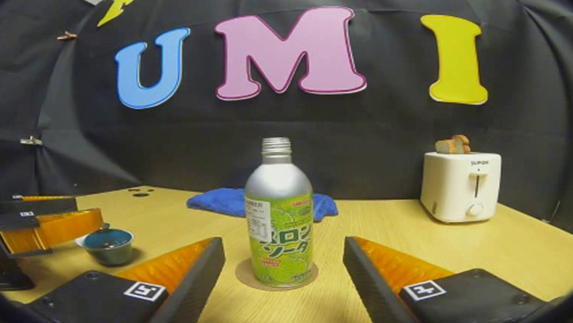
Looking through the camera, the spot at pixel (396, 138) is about 51.3cm away.
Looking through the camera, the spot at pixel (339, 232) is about 38.0cm away.
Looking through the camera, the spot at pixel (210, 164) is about 63.6cm away.
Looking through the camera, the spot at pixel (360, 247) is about 12.5cm away.
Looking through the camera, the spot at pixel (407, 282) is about 7.9cm away.
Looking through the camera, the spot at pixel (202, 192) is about 67.5cm away.
